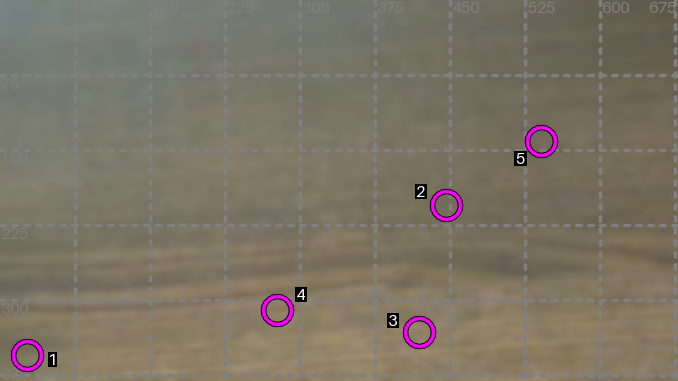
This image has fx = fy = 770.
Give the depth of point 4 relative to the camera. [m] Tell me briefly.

Somewhere near 0.263 metres.

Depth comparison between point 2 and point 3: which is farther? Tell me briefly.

Looks like point 2.

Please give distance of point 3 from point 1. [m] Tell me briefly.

Roughly 0.131 metres in a straight line.

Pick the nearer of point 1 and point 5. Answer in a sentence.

Point 1 is closer to the camera.

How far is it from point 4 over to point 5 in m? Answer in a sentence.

I'd say 0.137 metres.

